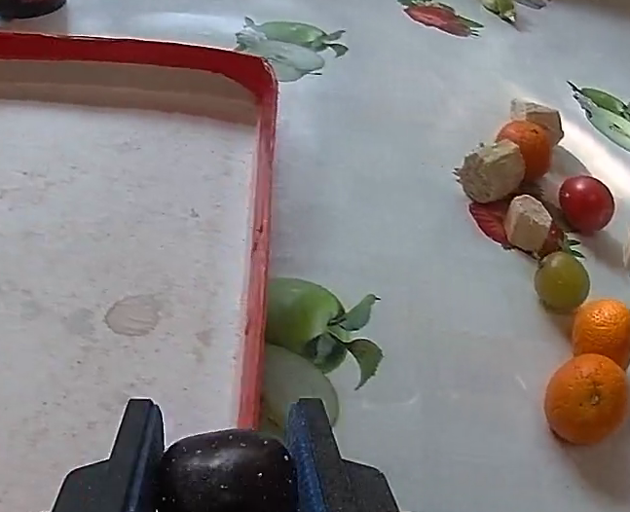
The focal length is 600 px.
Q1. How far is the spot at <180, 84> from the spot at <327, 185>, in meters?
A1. Just about 0.109 meters.

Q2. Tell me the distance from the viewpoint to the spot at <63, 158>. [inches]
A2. Roughly 11.0 inches from the viewpoint.

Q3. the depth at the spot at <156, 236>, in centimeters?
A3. Its depth is about 25.4 centimeters.

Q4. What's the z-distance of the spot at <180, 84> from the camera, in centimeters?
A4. 33.3 centimeters, roughly.

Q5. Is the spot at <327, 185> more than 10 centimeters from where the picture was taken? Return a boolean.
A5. true

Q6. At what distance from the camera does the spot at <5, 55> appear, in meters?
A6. The camera is 0.310 meters from the spot at <5, 55>.

